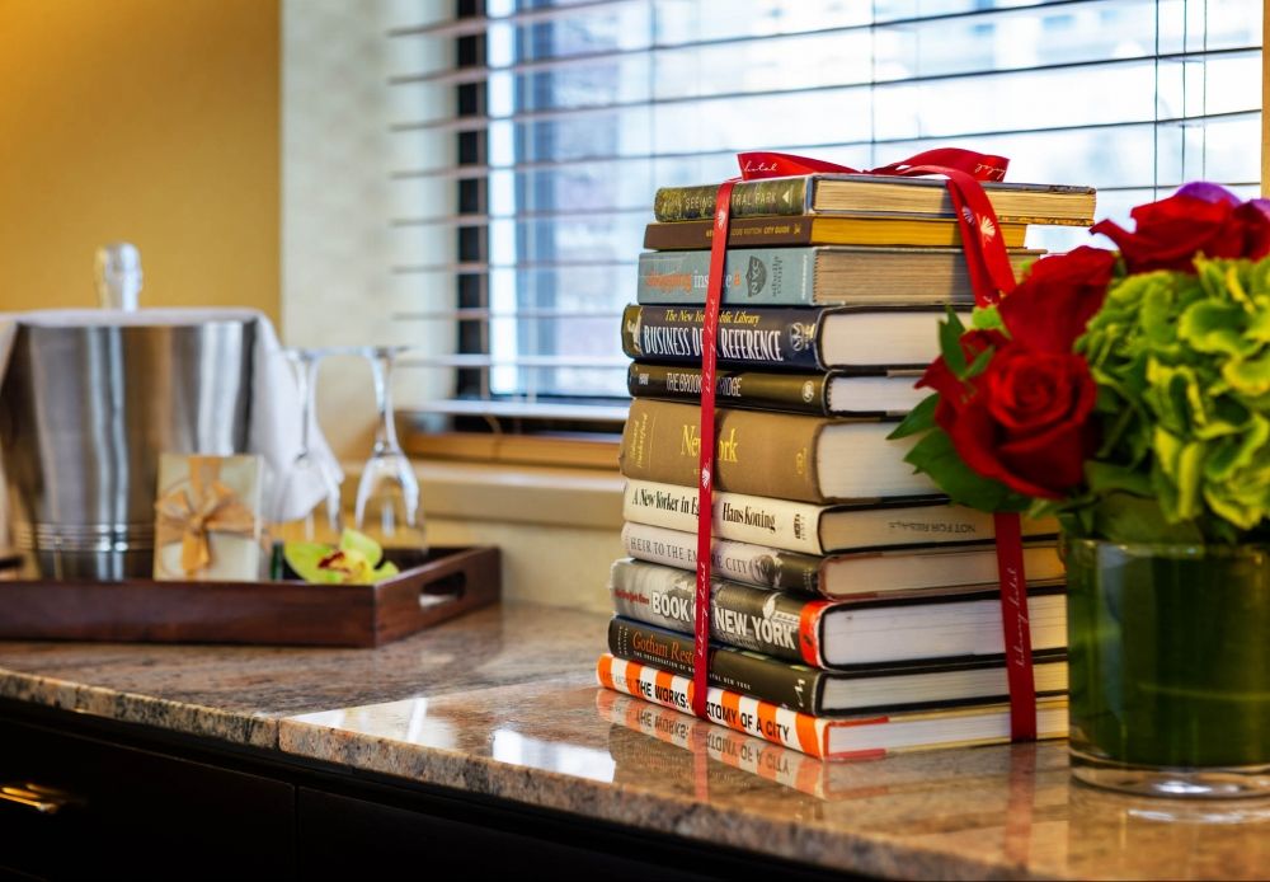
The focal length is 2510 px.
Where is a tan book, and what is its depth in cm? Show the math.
Location: (878, 197)
Endpoints: (657, 197), (1091, 201)
Span in pixels = √((1091 − 657)² + (201 − 197)²) = 434 px
True span ≈ 28.0 cm
Depth = focal length × true span ÷ span in pixels = 2510 × 28.0 ÷ 434 = 161.9 cm
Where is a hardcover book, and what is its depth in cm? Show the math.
Location: (832, 730)
Endpoints: (600, 684), (1064, 733)
Span in pixels = √((1064 − 600)² + (733 − 684)²) = 467 px
True span ≈ 29.9 cm
Depth = focal length × true span ÷ span in pixels = 2510 × 29.9 ÷ 467 = 160.7 cm
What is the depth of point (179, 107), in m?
2.66
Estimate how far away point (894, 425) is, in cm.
159.1
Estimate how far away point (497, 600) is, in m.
2.37
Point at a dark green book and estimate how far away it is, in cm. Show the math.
Location: (786, 389)
Endpoints: (626, 381), (929, 394)
Span in pixels = √((929 − 626)² + (394 − 381)²) = 303 px
True span ≈ 19.2 cm
Depth = focal length × true span ÷ span in pixels = 2510 × 19.2 ÷ 303 = 159.0 cm
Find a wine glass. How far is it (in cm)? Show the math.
Location: (387, 470)
Endpoints: (377, 346), (393, 547)
Span in pixels = √((393 − 377)² + (547 − 346)²) = 202 px
True span ≈ 18.4 cm
Depth = focal length × true span ÷ span in pixels = 2510 × 18.4 ÷ 202 = 228.6 cm
